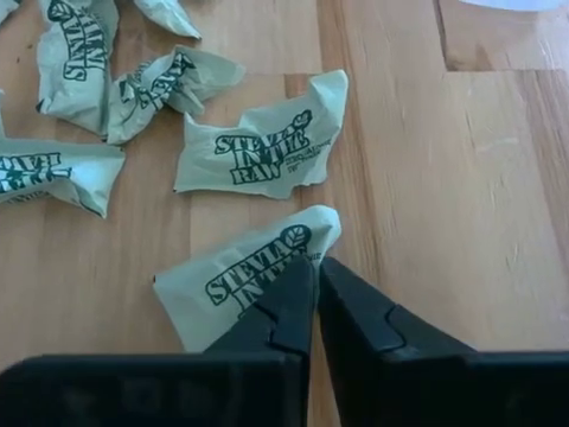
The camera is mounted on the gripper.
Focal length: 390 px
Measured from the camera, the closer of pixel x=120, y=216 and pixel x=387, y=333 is pixel x=387, y=333.
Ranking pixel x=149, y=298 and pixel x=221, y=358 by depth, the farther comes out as pixel x=149, y=298.
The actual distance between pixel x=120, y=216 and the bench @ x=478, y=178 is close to 111 millimetres.
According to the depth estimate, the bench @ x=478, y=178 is 122 millimetres from the camera.
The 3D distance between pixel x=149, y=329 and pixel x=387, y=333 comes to 69 millimetres.
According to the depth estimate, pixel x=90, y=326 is 106 millimetres from the camera.
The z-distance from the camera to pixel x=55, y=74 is 118 millimetres.
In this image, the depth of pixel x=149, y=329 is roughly 106 millimetres.
